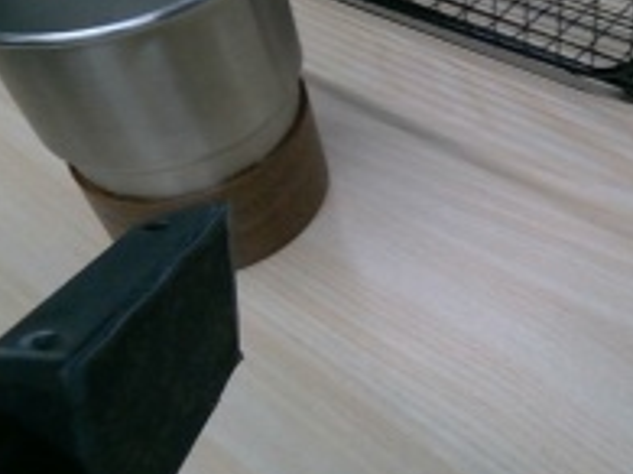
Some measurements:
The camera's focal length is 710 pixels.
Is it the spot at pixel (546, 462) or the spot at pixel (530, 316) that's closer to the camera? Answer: the spot at pixel (546, 462)
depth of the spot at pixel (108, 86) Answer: 16.1 centimetres
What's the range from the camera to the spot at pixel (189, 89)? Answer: 16.6 centimetres
